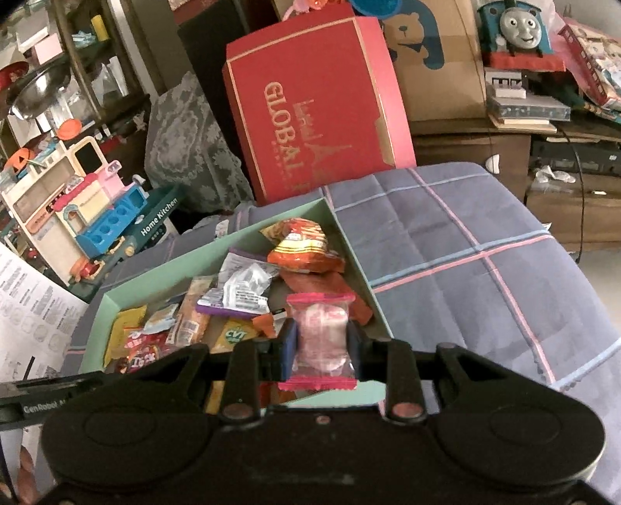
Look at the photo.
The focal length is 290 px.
Depth check: is the spot at pixel [431, 337] in front of the spot at pixel [151, 184] from the camera's point of view? Answer in JSON. Answer: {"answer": true}
What's the distance from my viewpoint to the spot at pixel [495, 370], in cm? Answer in JSON. Answer: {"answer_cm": 6.6}
Give a pixel on a pink candy, and its distance along the optical axis in cm. Answer in JSON. Answer: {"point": [320, 334], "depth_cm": 13.0}
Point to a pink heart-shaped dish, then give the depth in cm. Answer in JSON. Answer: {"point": null, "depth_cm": null}
